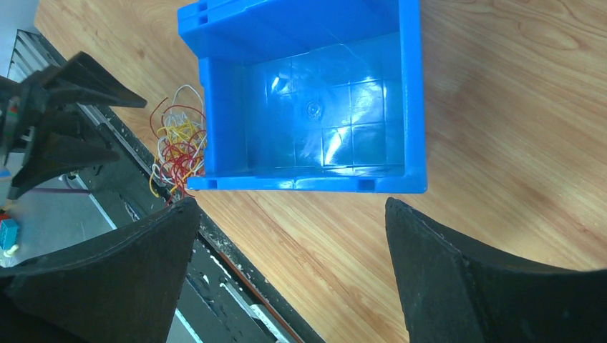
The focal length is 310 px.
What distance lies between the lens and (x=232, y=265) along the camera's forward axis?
42.3 cm

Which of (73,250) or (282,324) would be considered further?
(282,324)

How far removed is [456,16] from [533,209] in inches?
6.95

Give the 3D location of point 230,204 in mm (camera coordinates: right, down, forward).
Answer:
(-92, 46, 403)

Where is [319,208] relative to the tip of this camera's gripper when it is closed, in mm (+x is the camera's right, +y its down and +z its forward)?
(27, 25, 192)

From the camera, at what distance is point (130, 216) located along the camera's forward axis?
0.498 metres

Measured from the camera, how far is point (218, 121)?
34.2 cm

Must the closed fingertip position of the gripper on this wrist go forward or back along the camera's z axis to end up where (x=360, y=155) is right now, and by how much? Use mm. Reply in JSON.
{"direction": "forward", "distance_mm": 164}

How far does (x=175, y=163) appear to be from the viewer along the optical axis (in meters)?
0.393

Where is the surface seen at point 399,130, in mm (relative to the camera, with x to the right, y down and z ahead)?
(95, -38, 293)

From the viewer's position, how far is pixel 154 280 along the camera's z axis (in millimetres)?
106

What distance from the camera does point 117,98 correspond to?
33.0cm

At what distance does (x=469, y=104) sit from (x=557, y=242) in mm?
131

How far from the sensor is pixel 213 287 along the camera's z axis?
1.388 ft

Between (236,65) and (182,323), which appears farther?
(182,323)

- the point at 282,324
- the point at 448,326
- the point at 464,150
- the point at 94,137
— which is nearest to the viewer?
the point at 448,326

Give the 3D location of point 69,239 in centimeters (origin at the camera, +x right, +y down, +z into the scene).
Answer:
(-45.8, 13.9, 60.2)

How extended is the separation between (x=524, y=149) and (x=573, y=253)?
0.290 ft

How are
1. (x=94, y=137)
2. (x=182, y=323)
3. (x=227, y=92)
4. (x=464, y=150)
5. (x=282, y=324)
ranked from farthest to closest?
1. (x=94, y=137)
2. (x=182, y=323)
3. (x=282, y=324)
4. (x=227, y=92)
5. (x=464, y=150)

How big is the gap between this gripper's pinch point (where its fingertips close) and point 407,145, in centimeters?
8.6

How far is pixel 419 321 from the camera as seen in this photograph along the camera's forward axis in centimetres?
10.4

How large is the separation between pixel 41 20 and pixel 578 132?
0.870 metres

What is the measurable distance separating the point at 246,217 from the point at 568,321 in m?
0.362

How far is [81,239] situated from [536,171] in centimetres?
70.4

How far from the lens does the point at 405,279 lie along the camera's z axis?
4.62 inches

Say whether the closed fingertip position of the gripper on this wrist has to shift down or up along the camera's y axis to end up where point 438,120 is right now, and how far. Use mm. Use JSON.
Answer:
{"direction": "up", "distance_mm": 63}
